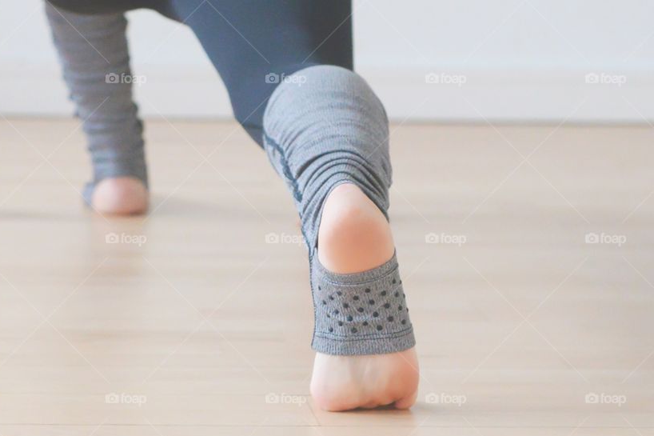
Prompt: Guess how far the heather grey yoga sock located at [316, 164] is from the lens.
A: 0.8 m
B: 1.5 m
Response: B

